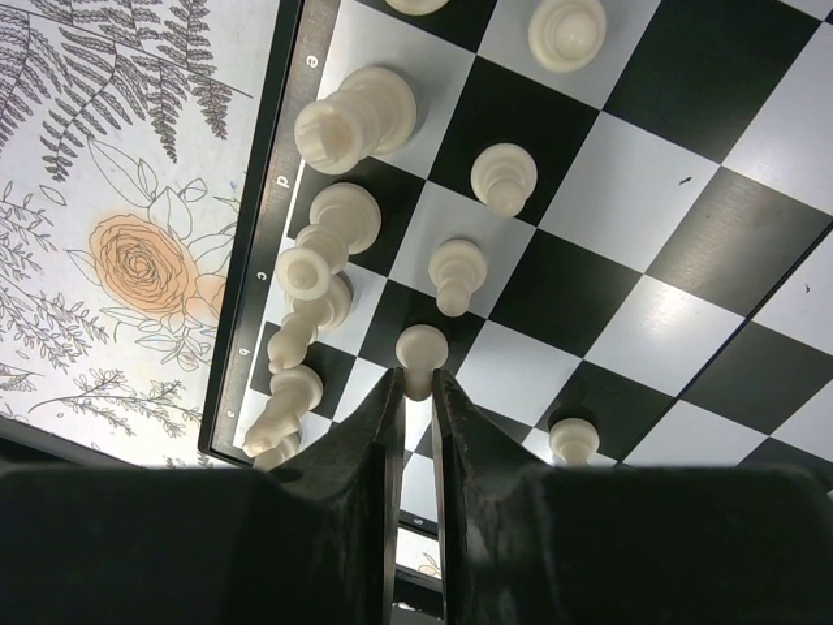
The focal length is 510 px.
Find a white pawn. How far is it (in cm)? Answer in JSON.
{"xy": [421, 347], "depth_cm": 15.2}
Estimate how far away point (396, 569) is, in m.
0.257
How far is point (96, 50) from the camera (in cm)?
14.4
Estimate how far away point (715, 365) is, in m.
0.147
